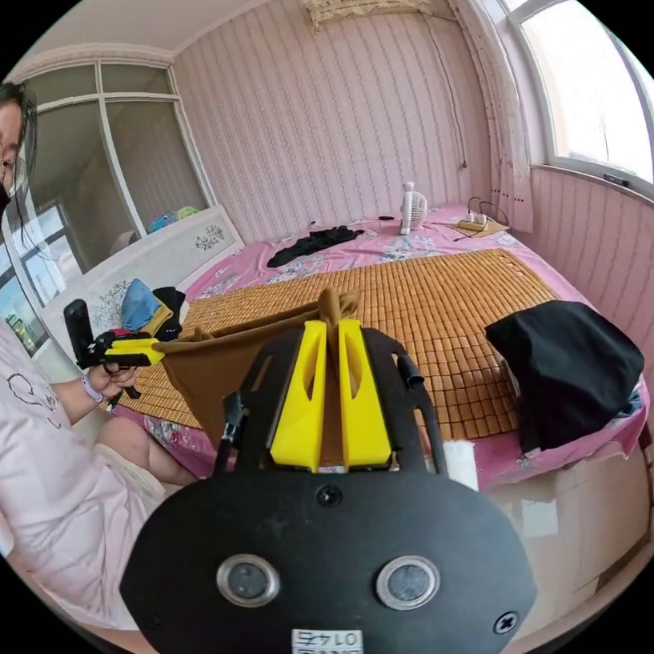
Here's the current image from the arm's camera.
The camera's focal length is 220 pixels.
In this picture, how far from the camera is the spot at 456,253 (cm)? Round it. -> Close to 96 cm.
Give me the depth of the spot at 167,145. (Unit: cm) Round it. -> Its depth is about 160 cm.
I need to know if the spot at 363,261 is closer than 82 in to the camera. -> yep
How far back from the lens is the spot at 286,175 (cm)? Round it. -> About 180 cm.
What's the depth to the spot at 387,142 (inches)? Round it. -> Estimated at 58 in.
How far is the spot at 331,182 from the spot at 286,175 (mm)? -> Roughly 439 mm.
